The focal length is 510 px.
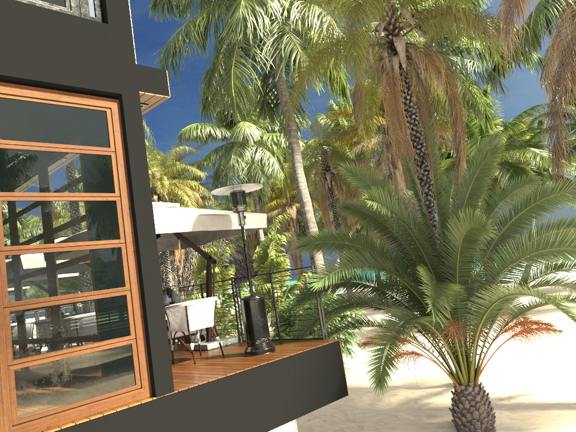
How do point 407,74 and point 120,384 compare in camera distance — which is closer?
point 120,384

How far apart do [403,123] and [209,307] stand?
5.49m

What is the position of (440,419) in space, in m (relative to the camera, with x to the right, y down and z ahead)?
(2.54, 3.38, 8.50)

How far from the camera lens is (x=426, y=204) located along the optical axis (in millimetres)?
10399

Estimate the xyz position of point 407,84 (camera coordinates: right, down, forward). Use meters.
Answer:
(2.52, -2.76, 10.60)

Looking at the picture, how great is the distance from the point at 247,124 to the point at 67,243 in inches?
1016

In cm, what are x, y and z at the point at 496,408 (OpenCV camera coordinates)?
(351, 324, 860)

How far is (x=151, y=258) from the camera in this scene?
4.92 meters

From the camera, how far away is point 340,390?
6.45m

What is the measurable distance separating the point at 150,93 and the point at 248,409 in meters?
3.48

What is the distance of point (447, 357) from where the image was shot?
14122 millimetres

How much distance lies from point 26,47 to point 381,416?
7816 millimetres

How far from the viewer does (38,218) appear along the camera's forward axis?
4.34 meters

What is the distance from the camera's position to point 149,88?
17.3 ft

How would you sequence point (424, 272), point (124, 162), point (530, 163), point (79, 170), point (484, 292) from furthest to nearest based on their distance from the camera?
point (530, 163) → point (484, 292) → point (424, 272) → point (124, 162) → point (79, 170)

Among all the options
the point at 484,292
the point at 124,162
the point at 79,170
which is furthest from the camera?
the point at 484,292

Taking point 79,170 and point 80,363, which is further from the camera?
point 79,170

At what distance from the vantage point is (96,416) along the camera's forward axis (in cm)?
429

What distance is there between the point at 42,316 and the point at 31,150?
4.67 feet

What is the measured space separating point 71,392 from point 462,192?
5.79m

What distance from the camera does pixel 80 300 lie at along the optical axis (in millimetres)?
4446

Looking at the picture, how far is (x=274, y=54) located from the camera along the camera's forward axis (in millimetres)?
16208

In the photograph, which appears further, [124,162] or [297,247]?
[297,247]
